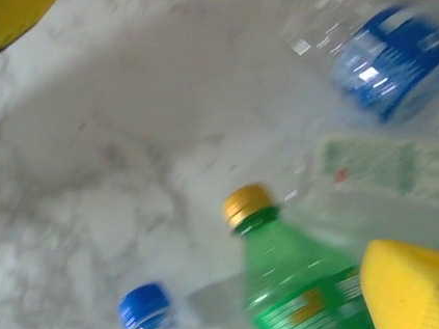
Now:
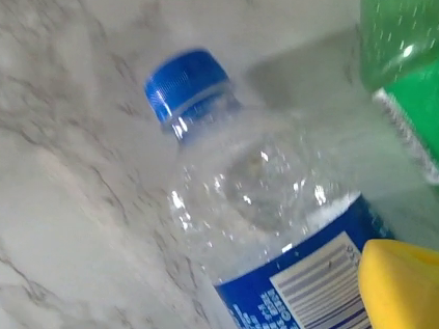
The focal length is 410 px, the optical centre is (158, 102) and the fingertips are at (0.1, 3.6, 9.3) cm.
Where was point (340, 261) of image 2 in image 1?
out of view
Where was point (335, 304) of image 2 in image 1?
out of view
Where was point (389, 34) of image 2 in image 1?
[254, 284]
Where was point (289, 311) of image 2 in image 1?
out of view
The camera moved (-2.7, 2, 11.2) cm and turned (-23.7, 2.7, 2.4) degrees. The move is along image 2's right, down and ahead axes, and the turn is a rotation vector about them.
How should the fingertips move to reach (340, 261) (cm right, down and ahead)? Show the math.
In image 1: out of view, so can't triangulate
Depth ≈ 10.7 cm
Right of the camera = (x − centre x) × depth / focal length = (340 − 158) × 10.7 / 410 = 4.7 cm
Down from the camera = (y − centre y) × depth / focal length = (261 − 102) × 10.7 / 410 = 4.1 cm
From the fingertips = (right, down, depth) − fingertips = (4.7, 4.1, 10.7) − (0.1, 3.6, 9.3) = (4.6, 0.5, 1.4) cm
Between the fingers? maybe
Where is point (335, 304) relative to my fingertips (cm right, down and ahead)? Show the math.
In image 1: out of view, so can't triangulate
Depth ≈ 10.6 cm
Right of the camera = (x − centre x) × depth / focal length = (335 − 158) × 10.6 / 410 = 4.6 cm
Down from the camera = (y − centre y) × depth / focal length = (304 − 102) × 10.6 / 410 = 5.2 cm
From the fingertips = (right, down, depth) − fingertips = (4.6, 5.2, 10.6) − (0.1, 3.6, 9.3) = (4.5, 1.6, 1.3) cm
Between the fingers? no
